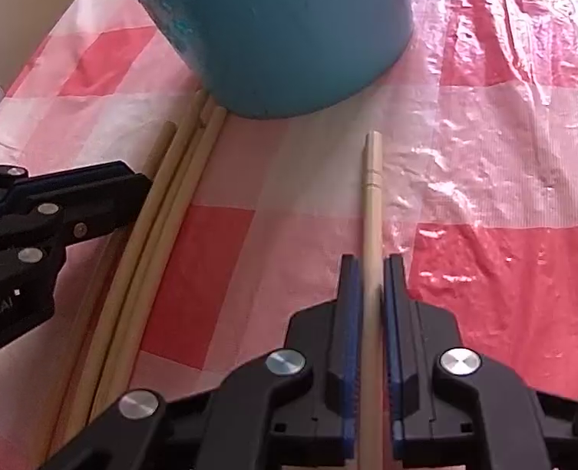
The distance between the lens and pixel (327, 398) is eight centimetres.
Of pixel (540, 295) and pixel (262, 173), the one nearer the lens is pixel (540, 295).
Depth comparison of pixel (545, 342) and pixel (150, 336): the farther is pixel (150, 336).
The distance from the camera to pixel (42, 444) is fourteen centimetres.
